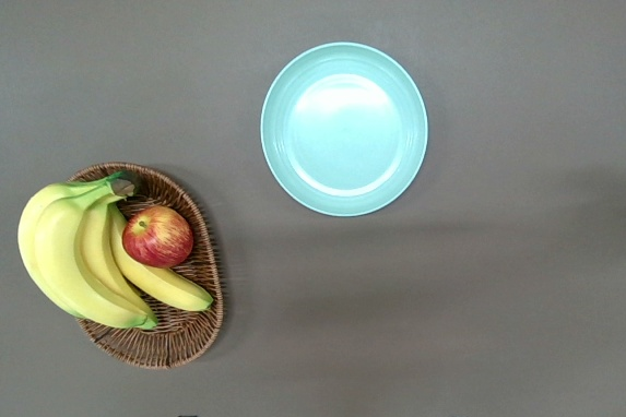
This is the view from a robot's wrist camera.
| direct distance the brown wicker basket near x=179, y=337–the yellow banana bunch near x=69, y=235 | 7.9 inches. |
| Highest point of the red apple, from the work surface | 2.9 inches. |
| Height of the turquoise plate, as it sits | 0.8 inches. |
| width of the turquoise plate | 7.8 inches. |
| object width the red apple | 3.1 inches. |
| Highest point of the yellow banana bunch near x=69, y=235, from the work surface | 4.6 inches. |
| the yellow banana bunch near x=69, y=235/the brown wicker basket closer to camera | The yellow banana bunch. |
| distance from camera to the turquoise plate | 20.4 inches. |
